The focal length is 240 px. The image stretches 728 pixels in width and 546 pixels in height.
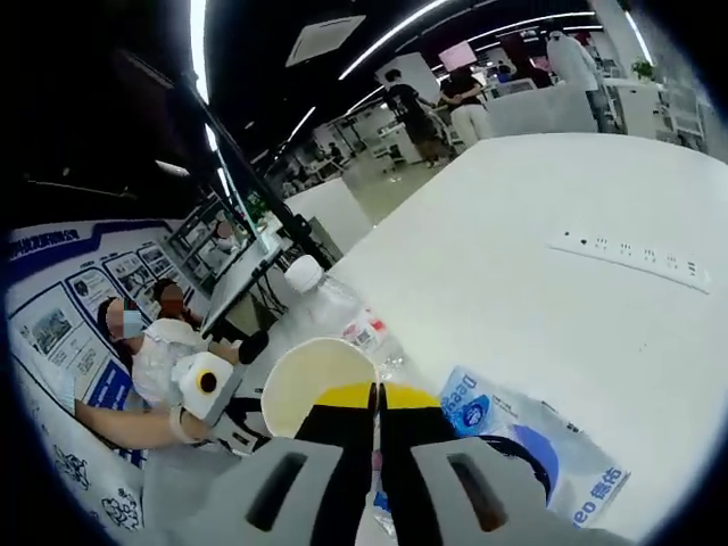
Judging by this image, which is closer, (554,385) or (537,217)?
(554,385)

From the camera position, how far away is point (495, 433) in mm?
156

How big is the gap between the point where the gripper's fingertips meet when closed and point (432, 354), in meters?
0.161

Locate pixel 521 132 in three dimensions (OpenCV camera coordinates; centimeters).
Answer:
(55.7, -55.0, 66.4)

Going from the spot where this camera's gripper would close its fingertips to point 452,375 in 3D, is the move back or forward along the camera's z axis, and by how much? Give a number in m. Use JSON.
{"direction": "forward", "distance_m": 0.080}

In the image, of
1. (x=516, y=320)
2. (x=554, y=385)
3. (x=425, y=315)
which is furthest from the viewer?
(x=425, y=315)

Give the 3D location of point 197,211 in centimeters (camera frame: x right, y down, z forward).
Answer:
(-313.9, -116.8, 327.8)

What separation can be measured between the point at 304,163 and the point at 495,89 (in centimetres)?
399.4

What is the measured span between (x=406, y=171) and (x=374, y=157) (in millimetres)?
1069

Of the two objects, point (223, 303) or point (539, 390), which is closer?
point (539, 390)

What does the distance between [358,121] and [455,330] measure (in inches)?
206.49

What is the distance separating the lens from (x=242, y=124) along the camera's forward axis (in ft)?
10.961

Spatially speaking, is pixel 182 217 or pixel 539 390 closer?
pixel 539 390

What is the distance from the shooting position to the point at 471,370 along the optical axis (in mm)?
229

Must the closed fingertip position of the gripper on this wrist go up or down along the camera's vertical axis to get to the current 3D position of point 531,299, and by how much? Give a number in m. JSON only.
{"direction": "up", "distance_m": 0.028}

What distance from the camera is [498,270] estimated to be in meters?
0.308

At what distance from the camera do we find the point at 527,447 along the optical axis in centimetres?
13.0

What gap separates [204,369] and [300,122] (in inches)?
214.30

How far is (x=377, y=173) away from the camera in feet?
14.122

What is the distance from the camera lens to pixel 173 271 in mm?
2794

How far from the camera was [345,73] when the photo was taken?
11.539 ft

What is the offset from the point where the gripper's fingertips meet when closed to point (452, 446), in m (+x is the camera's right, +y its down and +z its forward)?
(0.012, -0.004, -0.071)

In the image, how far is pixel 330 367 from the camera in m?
0.133

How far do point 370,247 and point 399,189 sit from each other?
2.864 metres

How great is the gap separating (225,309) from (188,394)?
0.288m

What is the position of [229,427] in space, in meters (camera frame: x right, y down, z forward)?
(-0.154, 0.158, 0.181)

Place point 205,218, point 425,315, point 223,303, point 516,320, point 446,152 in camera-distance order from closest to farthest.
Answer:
point 516,320
point 425,315
point 223,303
point 446,152
point 205,218
